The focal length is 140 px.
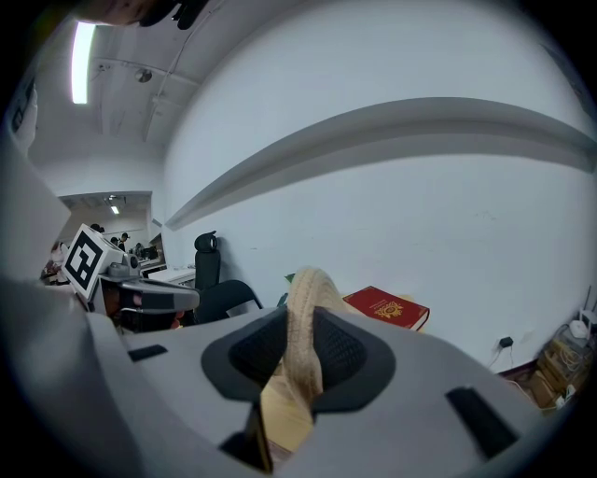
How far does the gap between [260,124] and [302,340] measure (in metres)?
0.86

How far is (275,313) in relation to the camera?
95 mm

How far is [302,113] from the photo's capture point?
477mm

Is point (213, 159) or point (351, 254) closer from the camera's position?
point (351, 254)

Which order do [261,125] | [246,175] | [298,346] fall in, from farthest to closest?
1. [246,175]
2. [261,125]
3. [298,346]

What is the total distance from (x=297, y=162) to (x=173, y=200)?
1.80 metres

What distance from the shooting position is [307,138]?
56.1cm

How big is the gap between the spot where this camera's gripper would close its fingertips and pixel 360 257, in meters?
0.57

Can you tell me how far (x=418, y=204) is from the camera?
460mm

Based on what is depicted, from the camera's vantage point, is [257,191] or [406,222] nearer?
[406,222]

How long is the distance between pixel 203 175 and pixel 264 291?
1.01 metres

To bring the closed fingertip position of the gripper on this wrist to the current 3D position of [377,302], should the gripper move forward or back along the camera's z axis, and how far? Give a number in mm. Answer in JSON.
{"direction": "forward", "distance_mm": 358}

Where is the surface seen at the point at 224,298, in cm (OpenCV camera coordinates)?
(-50.8, 39.4, 82.5)

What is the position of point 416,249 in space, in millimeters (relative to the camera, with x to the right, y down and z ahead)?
(472, 45, 483)

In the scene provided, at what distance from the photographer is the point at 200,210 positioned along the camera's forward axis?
133.4 cm

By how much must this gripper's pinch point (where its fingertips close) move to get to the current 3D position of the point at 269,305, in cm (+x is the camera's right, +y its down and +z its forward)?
(-22.8, 43.8, 85.6)

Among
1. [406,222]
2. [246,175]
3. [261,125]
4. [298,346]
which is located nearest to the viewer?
[298,346]

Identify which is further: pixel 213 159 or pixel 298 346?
pixel 213 159

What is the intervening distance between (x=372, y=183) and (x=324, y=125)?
1.025 ft

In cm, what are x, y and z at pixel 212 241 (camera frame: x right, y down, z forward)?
(-72.5, 2.1, 103.8)

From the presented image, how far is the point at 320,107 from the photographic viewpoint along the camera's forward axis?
438mm

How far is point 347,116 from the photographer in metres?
0.42

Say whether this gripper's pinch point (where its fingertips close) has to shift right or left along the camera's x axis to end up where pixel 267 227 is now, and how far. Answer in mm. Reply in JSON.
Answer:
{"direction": "left", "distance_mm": 205}

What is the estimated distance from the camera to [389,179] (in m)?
0.50

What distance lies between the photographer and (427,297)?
1.528 ft

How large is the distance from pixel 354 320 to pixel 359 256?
0.57 meters

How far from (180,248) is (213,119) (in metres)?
2.06
